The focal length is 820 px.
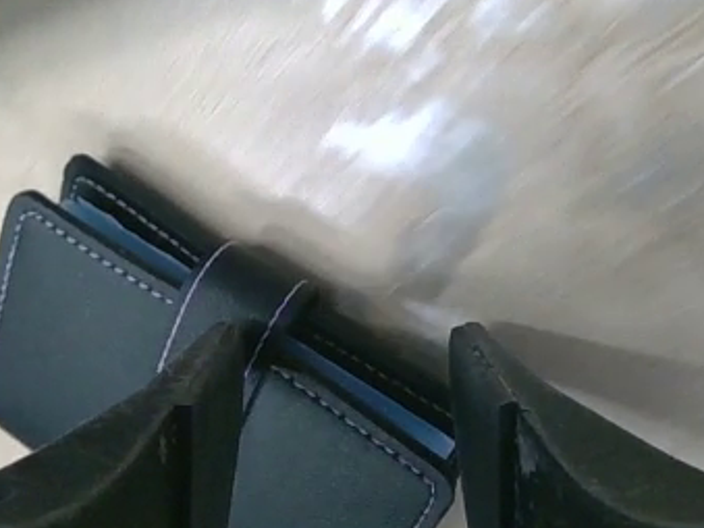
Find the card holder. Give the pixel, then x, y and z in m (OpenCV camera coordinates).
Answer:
(331,493), at (-0.004, 0.045, 0.162)

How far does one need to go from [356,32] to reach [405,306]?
0.171 ft

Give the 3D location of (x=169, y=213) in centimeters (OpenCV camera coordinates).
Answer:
(-4.0, -1.1, 17.7)

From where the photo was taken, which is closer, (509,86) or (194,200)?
(509,86)

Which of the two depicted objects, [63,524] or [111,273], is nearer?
[63,524]

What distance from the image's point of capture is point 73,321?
7.13 inches

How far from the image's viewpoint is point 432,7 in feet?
0.43

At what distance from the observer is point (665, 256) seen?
12.9cm

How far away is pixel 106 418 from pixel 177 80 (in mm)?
84

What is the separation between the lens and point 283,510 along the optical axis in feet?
0.55

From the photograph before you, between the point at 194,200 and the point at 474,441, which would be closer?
the point at 474,441

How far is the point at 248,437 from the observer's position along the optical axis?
165 mm

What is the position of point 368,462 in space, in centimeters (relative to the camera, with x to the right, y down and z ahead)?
(0.3, 3.8, 15.6)

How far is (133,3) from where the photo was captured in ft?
0.52

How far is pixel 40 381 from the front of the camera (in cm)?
19.2

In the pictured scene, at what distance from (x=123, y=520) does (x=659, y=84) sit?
0.09 m

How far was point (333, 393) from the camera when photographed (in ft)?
0.51

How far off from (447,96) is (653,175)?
3.5 cm
